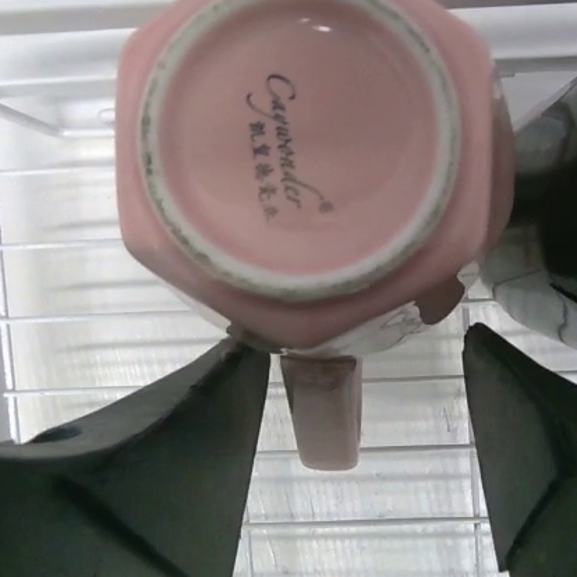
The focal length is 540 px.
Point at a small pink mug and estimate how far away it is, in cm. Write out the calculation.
Pixel: (315, 133)
Edge pixels: (118, 72), (463, 293)
Size in the image = √((463 - 118)² + (293 - 72)²) = 410 px
Physical size ≈ 6.6 cm
Depth = focal length × physical size / size in the image = 540 × 6.6 / 410 = 8.7 cm
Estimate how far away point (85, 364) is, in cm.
24.0
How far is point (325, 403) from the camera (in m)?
0.129
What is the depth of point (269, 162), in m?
0.081
